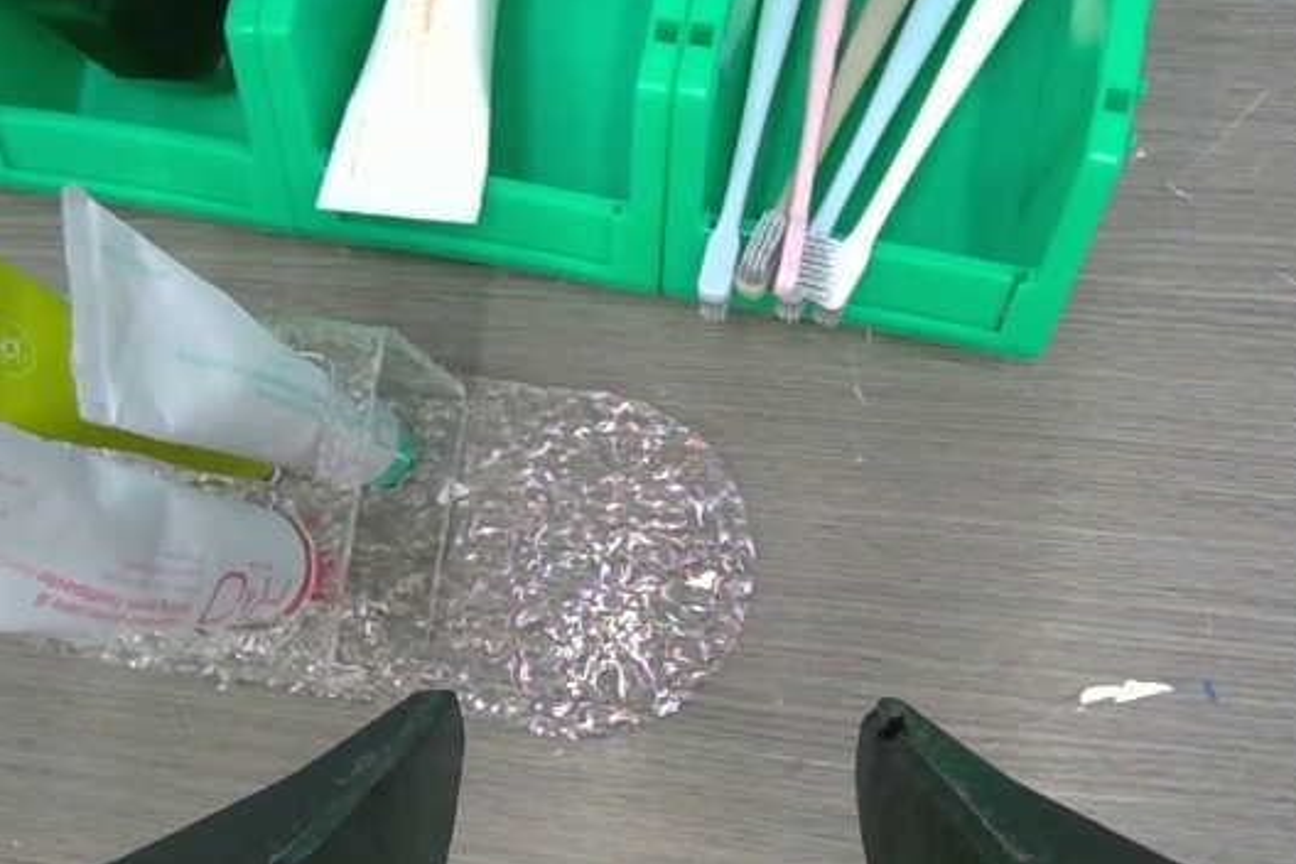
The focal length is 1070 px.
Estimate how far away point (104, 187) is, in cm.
35.2
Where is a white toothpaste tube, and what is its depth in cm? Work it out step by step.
Position in the image: (96, 548)
Edges: (25, 633), (86, 451)
Size in pixels = √((86 − 25)² + (633 − 451)²) = 192 px
Actual size ≈ 3.7 cm
Distance = focal length × actual size / size in pixels = 1070 × 3.7 / 192 = 20.6 cm
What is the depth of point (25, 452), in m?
0.183
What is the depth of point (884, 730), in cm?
13.3
